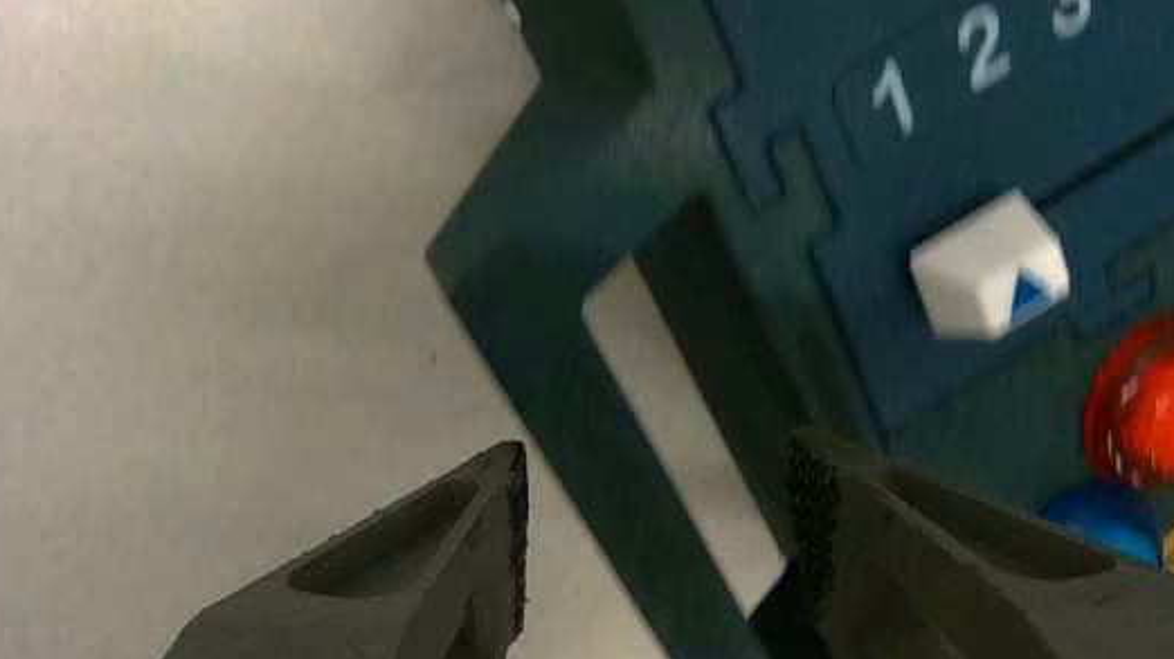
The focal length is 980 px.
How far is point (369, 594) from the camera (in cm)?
8.9
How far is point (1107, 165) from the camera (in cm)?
15.2
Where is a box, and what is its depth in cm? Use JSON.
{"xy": [680, 59], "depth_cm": 12.4}
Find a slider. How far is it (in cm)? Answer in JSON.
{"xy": [992, 266], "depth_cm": 13.4}
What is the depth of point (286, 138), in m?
0.20
